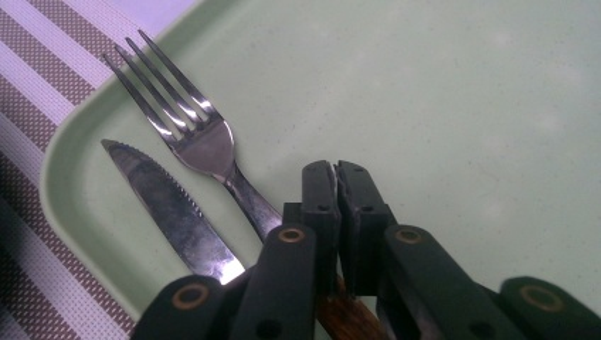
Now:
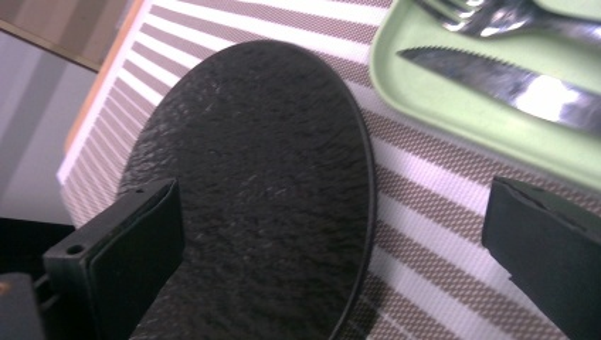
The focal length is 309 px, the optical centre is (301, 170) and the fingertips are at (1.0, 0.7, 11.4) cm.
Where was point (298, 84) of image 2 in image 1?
out of view
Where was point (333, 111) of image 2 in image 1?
out of view
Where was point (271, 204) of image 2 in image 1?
out of view
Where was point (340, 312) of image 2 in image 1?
out of view
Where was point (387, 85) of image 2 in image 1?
[68, 182]
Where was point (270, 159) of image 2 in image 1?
out of view
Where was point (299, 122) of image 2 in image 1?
out of view
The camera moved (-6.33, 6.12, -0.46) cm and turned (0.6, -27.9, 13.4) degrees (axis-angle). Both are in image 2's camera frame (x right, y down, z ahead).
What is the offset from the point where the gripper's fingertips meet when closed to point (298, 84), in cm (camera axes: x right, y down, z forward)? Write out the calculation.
Same point in image 1: out of view, so can't triangulate
Depth by eye ≈ 16.8 cm
Right of the camera = (x − centre x) × depth / focal length = (298 − 301) × 16.8 / 309 = -0.2 cm
Down from the camera = (y − centre y) × depth / focal length = (84 − 170) × 16.8 / 309 = -4.7 cm
From the fingertips = (right, down, depth) − fingertips = (-0.2, -4.7, 16.8) − (1.0, 0.7, 11.4) = (-1.2, -5.4, 5.4) cm
Would the fingertips close on that exact spot? no
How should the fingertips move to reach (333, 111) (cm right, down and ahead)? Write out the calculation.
Same point in image 1: out of view, so can't triangulate
Depth by eye ≈ 14.9 cm
Right of the camera = (x − centre x) × depth / focal length = (333 − 301) × 14.9 / 309 = 1.5 cm
Down from the camera = (y − centre y) × depth / focal length = (111 − 170) × 14.9 / 309 = -2.8 cm
From the fingertips = (right, down, depth) − fingertips = (1.5, -2.8, 14.9) − (1.0, 0.7, 11.4) = (0.5, -3.5, 3.5) cm
Would the fingertips close on that exact spot? no
